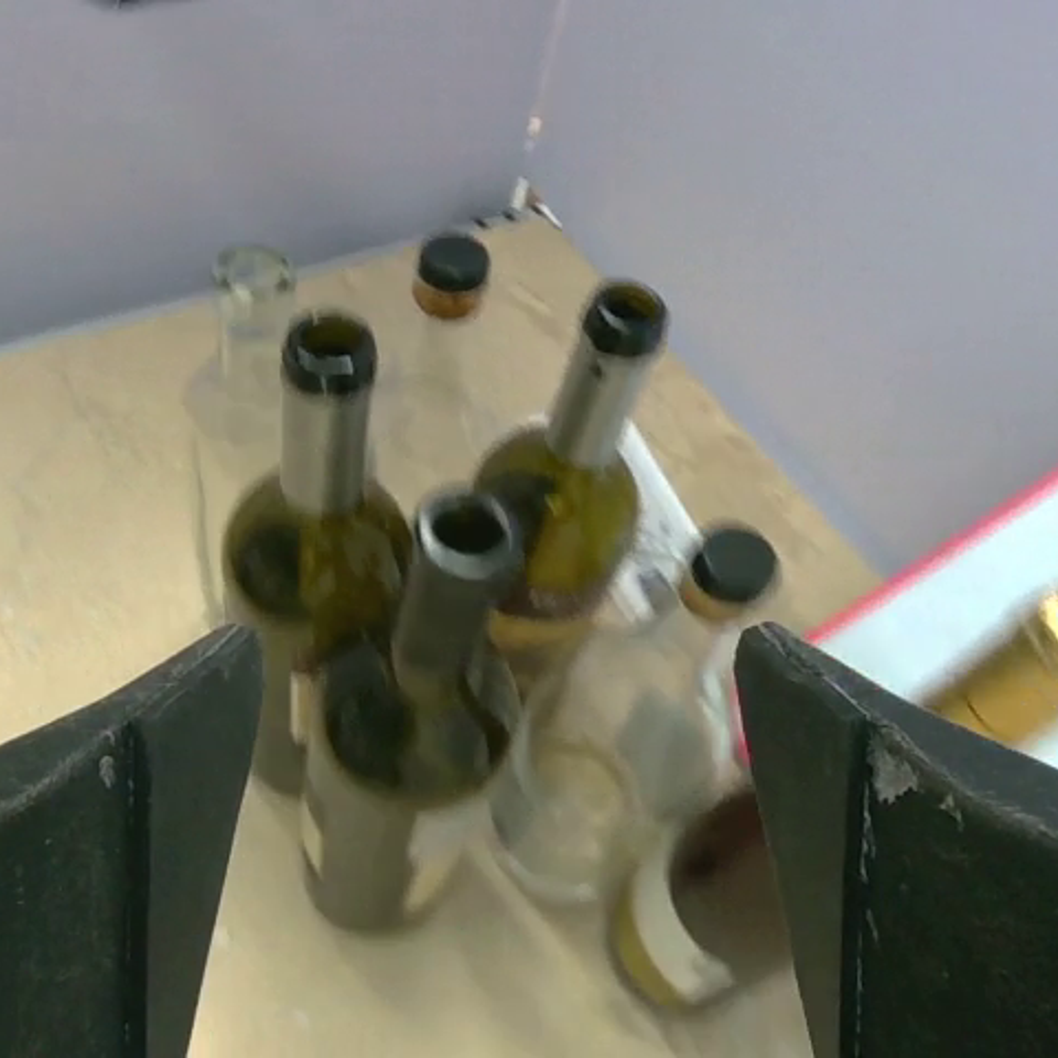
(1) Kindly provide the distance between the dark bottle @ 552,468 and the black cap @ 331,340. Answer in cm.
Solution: Somewhere around 11.3 cm.
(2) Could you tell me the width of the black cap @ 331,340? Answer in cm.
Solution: My estimate is 2.7 cm.
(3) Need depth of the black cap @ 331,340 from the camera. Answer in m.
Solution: That's 0.291 m.
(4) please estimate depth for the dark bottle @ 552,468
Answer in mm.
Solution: 373 mm, roughly.
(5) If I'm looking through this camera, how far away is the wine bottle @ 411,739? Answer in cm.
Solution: 31.5 cm.
